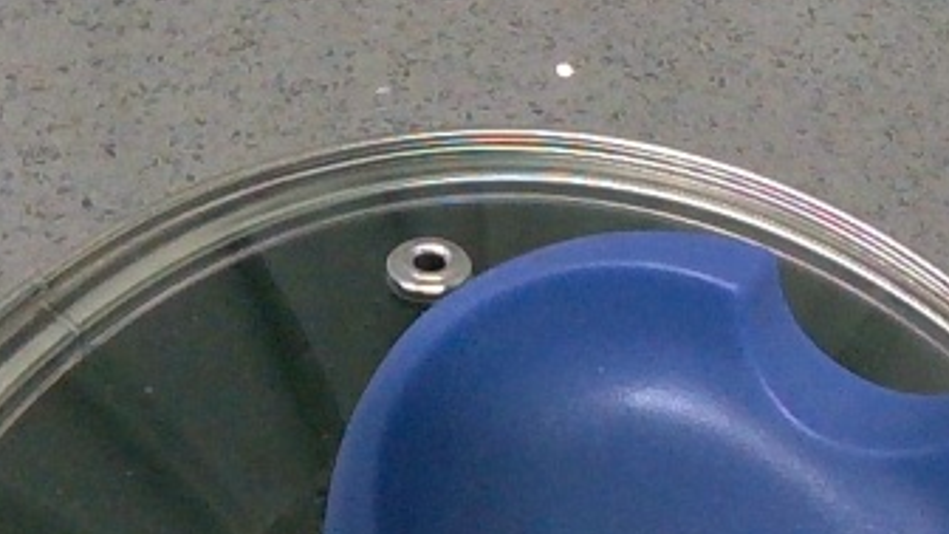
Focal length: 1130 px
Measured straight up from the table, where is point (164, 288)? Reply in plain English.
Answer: Its height is 0.091 m.
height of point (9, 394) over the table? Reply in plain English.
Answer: It's 0.090 m up.
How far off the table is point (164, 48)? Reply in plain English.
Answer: It's 0.000 m up.
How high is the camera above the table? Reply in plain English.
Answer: The camera is at 0.209 m.
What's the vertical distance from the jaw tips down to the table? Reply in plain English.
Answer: The tips are 0.122 m up.
